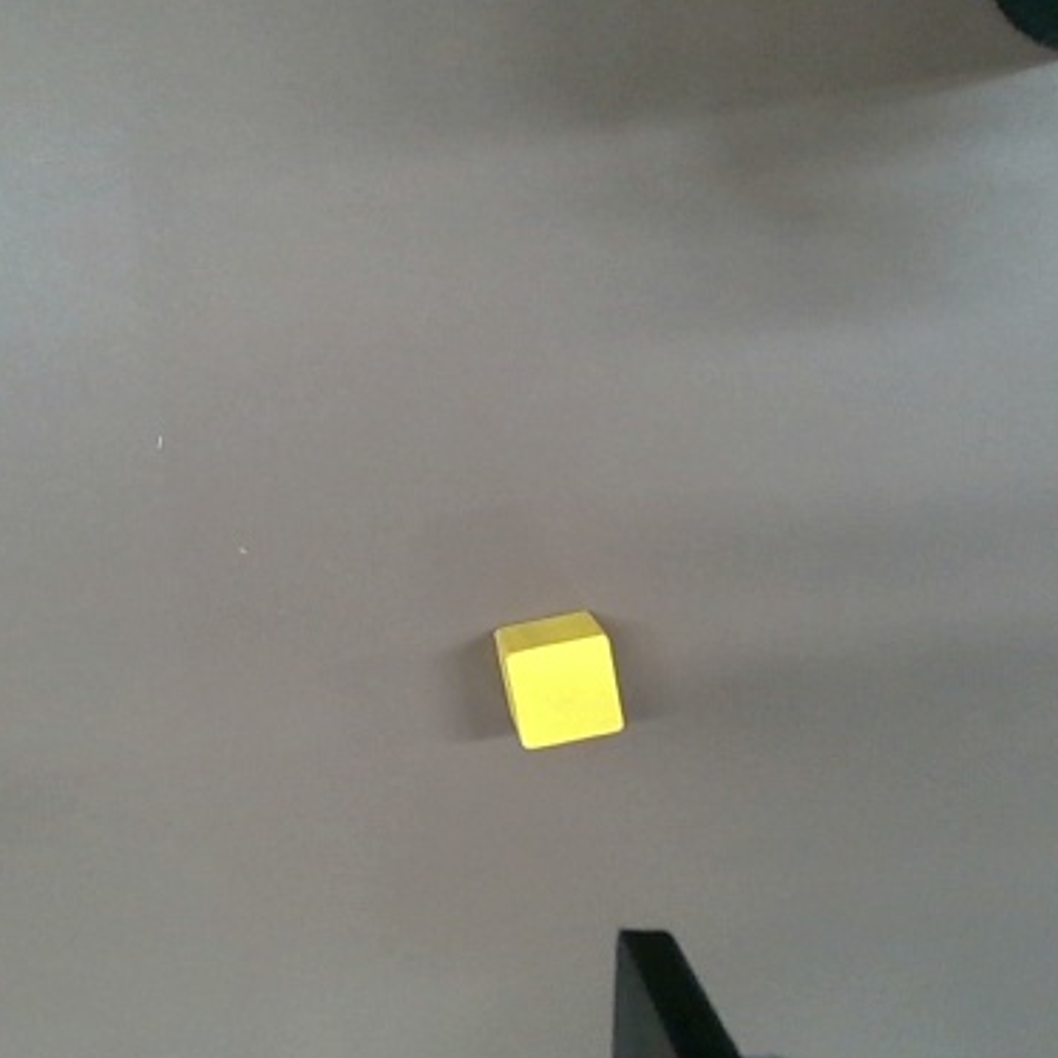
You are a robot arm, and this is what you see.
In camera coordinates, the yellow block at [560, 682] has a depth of 52.3 cm.
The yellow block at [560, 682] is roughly 5.2 cm across.
